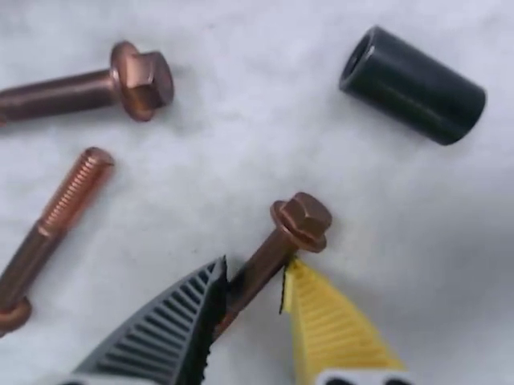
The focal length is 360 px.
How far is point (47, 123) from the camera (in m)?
0.106
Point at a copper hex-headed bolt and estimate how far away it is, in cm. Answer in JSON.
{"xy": [138, 80], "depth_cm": 8.9}
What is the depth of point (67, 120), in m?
0.106
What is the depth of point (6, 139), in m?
0.109
